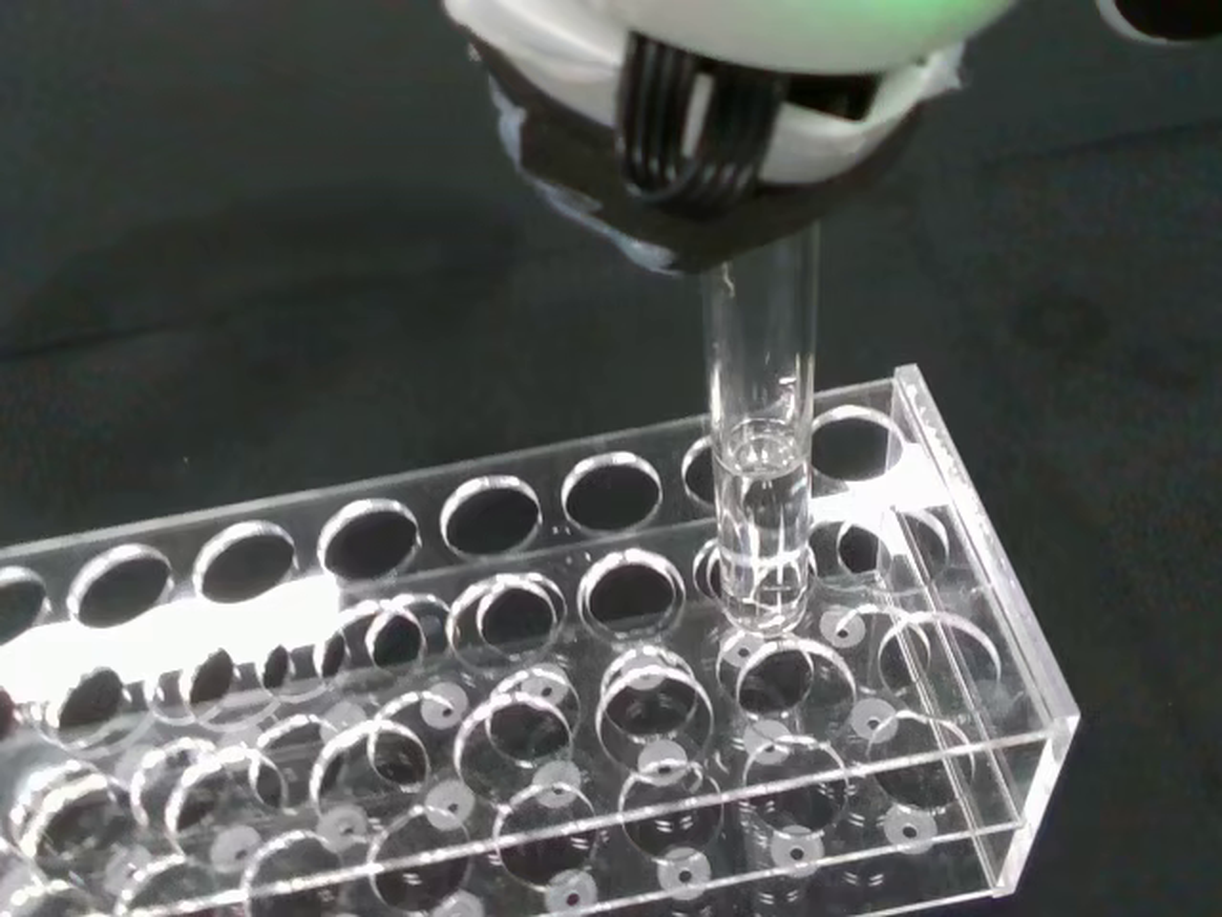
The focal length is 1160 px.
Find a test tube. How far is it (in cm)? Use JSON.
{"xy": [760, 297], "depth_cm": 16.3}
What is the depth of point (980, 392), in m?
0.33
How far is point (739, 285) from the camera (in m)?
0.16
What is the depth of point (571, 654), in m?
0.22
